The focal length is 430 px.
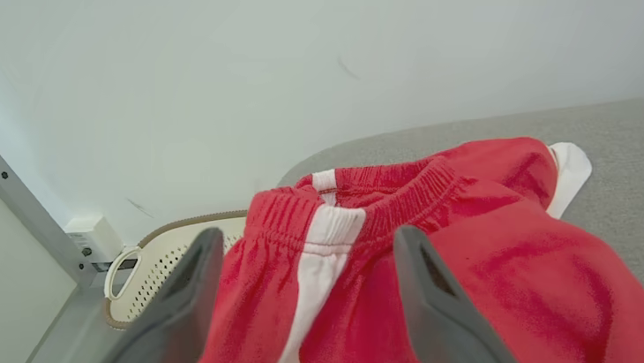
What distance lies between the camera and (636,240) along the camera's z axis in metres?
0.23

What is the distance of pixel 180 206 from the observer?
70.6cm

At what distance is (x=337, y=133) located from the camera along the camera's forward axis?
1.938 feet

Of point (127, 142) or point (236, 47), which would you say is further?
point (127, 142)

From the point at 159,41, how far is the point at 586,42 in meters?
0.51

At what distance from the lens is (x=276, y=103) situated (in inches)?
23.07

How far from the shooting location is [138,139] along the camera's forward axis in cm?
65.5

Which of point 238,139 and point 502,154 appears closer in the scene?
point 502,154

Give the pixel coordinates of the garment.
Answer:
[489, 309]

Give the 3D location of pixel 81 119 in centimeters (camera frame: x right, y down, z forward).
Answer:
(-37.0, -9.5, 65.6)

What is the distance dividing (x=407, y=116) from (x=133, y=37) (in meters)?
0.37

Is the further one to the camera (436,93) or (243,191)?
(243,191)

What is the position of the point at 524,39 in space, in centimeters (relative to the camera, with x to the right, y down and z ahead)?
(22.0, -15.4, 49.4)

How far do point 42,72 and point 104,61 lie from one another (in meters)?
0.11

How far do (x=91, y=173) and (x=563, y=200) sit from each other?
69.2cm

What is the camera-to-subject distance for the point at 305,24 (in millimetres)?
531

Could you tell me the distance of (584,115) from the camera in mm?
362

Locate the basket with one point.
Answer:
(162, 260)

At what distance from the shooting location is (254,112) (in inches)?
23.56
